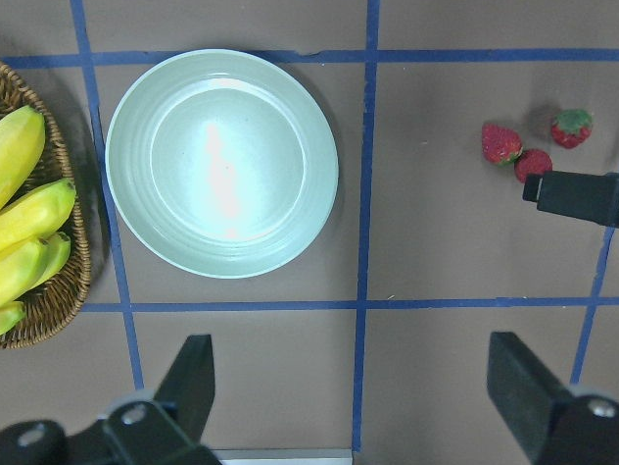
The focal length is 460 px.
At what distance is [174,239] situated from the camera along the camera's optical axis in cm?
42.4

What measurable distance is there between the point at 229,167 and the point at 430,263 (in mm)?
214

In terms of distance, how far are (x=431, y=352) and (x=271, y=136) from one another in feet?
0.923

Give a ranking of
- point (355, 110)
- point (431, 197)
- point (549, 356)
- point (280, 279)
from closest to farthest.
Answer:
point (355, 110), point (431, 197), point (280, 279), point (549, 356)

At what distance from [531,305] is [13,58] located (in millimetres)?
531

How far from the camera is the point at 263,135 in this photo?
15.74 inches

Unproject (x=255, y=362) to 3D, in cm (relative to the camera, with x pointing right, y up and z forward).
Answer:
(-5.8, -13.9, 49.2)

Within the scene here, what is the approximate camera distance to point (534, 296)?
1.523 feet

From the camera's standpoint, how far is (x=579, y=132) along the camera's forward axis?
1.237ft

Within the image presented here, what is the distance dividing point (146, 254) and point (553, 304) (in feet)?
1.357

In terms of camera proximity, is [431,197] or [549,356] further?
[549,356]

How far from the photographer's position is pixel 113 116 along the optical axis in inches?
15.75

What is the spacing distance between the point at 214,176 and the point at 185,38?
0.115 metres

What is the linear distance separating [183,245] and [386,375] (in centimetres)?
25.6

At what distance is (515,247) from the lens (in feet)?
1.461

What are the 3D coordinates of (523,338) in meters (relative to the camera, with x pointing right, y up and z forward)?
(0.227, -0.113, 0.483)

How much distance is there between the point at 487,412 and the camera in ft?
1.698

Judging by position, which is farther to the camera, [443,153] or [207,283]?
[207,283]

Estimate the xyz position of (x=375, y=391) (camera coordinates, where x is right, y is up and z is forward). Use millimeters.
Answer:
(73, -176, 507)

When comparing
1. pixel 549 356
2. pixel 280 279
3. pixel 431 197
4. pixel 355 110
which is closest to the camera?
pixel 355 110

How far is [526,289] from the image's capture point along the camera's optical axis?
462 millimetres

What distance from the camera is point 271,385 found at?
1.651 feet
